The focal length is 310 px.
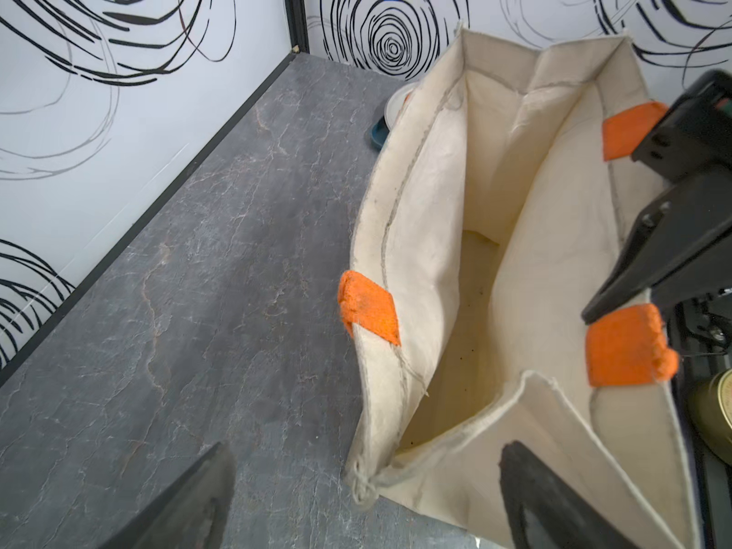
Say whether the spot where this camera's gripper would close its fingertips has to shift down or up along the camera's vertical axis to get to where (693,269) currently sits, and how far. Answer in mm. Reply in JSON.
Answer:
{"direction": "up", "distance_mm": 53}

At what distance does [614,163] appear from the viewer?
7.51 inches

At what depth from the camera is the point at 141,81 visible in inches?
16.73

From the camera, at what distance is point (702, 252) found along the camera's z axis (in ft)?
0.42

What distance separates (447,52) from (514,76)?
5.8cm

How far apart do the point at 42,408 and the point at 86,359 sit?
2.15 inches

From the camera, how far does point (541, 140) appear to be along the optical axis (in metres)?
0.28

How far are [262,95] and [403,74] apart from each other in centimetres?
31.1

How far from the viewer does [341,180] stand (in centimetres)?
49.3

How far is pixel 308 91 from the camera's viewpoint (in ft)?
1.98

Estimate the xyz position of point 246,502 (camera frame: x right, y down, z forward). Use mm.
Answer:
(-114, 204, 293)

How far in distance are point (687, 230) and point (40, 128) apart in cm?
55.7

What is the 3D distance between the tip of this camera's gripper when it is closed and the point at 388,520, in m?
0.26

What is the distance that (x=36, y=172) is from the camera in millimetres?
351

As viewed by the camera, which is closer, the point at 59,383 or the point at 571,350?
the point at 571,350

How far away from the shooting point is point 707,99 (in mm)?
132

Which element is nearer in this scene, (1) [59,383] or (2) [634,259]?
(2) [634,259]

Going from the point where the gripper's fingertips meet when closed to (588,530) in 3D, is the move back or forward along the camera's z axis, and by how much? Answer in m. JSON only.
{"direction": "back", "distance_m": 0.036}

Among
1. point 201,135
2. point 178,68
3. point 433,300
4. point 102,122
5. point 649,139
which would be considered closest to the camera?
point 649,139

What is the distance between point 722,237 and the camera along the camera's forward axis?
0.12 m

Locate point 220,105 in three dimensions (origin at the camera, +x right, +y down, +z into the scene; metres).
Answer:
(-0.261, -0.283, 0.555)

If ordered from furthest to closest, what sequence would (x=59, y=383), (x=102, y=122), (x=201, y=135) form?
(x=201, y=135)
(x=102, y=122)
(x=59, y=383)

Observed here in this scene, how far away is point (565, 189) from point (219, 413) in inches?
14.85

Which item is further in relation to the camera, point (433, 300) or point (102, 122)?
point (102, 122)

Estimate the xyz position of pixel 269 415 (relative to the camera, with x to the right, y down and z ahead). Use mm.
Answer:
(-103, 142, 329)

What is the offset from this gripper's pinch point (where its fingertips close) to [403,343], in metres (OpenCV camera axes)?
(0.020, -0.015, 0.077)

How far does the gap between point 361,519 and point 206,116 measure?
1.961 ft
